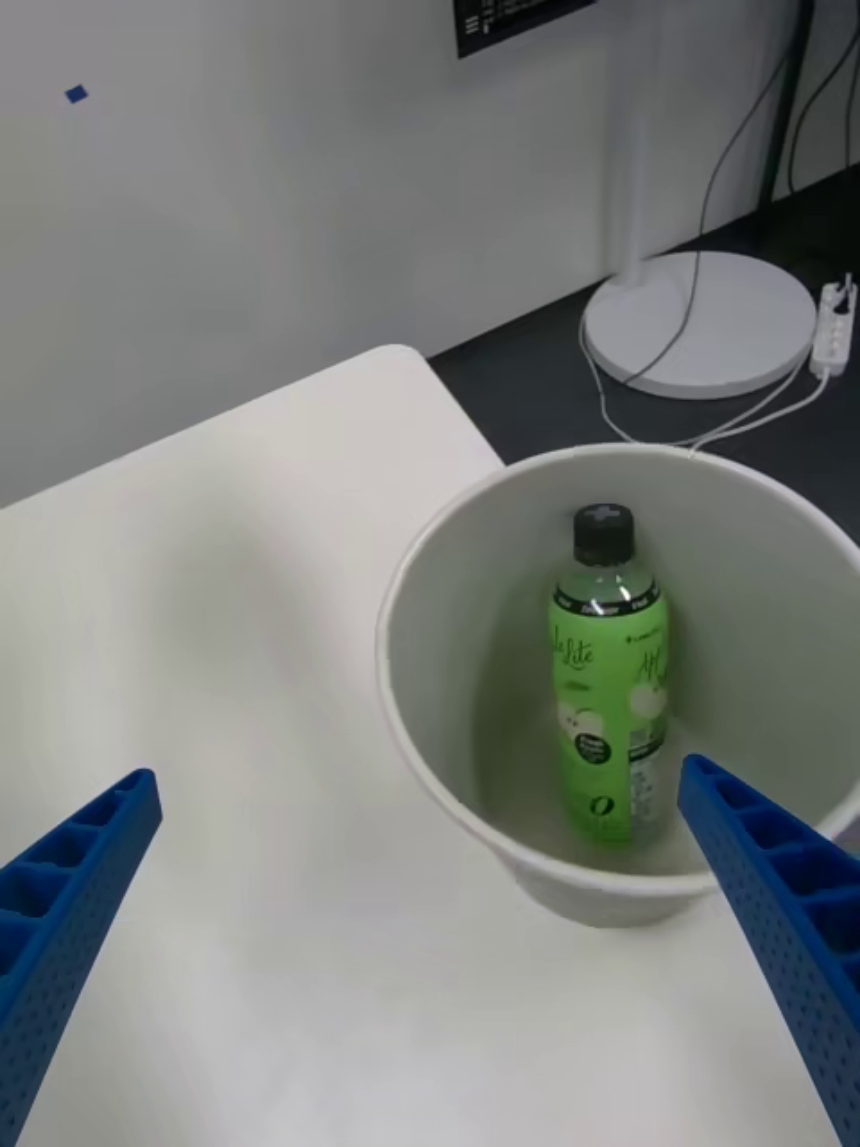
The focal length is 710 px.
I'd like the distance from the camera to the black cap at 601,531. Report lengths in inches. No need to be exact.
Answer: 14 inches
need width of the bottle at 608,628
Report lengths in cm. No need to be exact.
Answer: 6 centimeters
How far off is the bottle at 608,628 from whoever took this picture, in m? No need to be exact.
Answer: 0.35 meters
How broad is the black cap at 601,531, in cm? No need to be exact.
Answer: 3 centimeters
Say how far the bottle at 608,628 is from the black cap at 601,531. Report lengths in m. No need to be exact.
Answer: 0.05 meters
